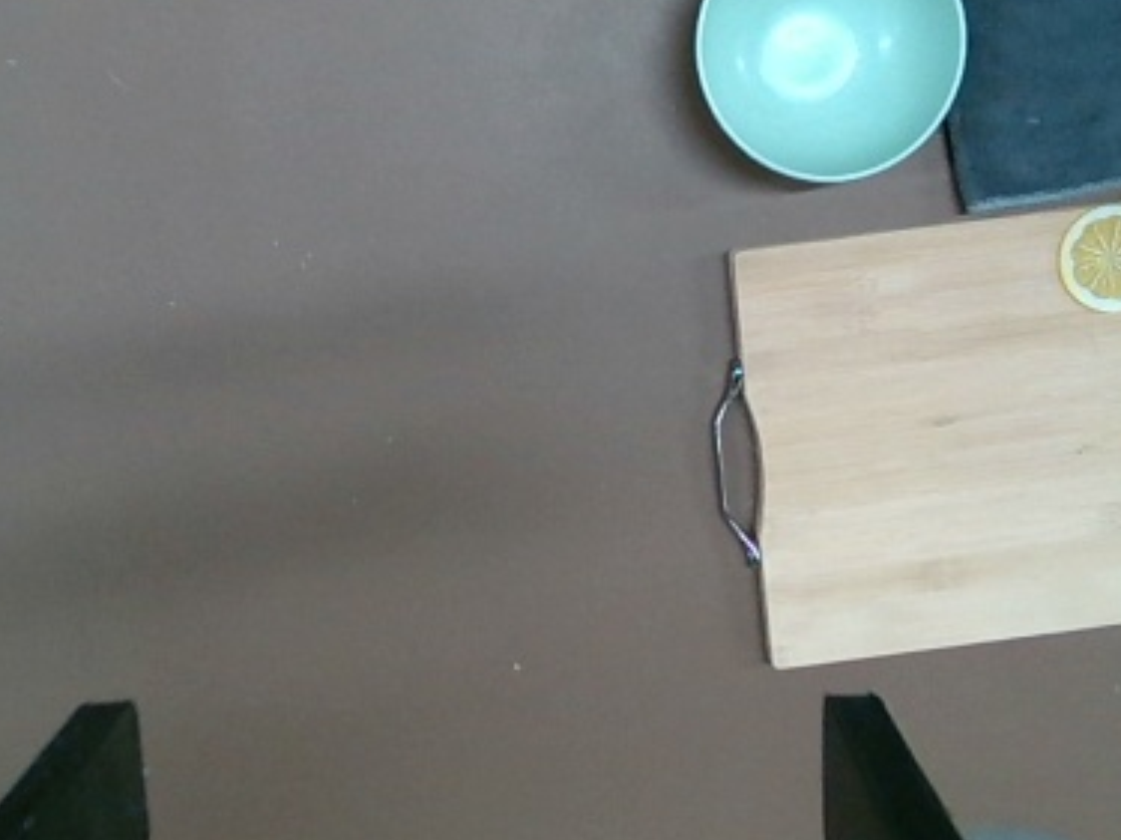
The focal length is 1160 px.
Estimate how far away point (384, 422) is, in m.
0.624
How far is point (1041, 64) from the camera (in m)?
0.611
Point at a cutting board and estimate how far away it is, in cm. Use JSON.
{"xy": [970, 431], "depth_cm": 62.7}
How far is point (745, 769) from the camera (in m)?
0.656
